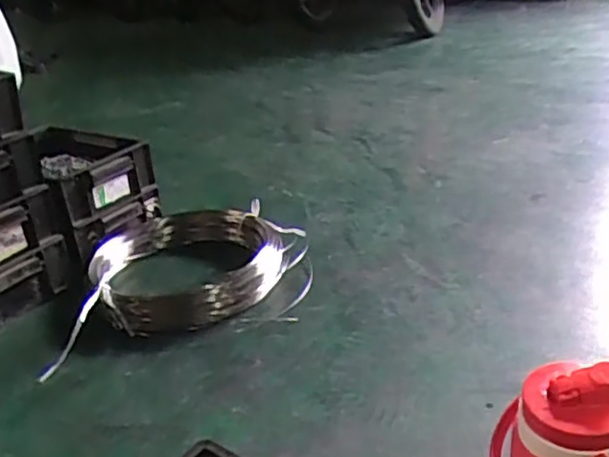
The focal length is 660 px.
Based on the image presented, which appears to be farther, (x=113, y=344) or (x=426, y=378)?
(x=113, y=344)

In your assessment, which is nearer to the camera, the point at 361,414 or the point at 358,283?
the point at 361,414

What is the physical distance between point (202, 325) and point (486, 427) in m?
0.532

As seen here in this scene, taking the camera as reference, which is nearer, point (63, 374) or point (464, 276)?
point (63, 374)

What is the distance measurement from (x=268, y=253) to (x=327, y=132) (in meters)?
0.837

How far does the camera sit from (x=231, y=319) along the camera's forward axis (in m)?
1.189

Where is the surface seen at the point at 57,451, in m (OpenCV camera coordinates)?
(-0.349, 0.315, 0.949)

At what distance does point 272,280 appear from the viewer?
1279 mm

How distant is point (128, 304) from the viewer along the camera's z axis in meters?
1.199

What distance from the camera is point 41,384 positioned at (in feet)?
3.594

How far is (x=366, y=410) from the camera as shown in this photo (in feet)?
3.123

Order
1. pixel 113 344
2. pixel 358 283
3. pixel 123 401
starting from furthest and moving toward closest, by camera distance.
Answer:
pixel 358 283
pixel 113 344
pixel 123 401

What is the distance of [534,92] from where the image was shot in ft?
6.981

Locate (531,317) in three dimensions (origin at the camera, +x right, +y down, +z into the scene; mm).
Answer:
(396, 155, 1130)

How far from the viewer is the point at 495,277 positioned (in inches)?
48.86

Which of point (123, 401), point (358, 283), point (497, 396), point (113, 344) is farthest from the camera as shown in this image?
point (358, 283)

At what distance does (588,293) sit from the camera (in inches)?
45.22

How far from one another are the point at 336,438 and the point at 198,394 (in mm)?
242

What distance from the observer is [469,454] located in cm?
85.8

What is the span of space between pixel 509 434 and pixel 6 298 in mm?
940

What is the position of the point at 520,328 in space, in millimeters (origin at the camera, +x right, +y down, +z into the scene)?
(368, 171, 1107)

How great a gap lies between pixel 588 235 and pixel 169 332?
2.844 feet

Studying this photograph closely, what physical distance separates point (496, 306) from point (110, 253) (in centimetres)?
76.9
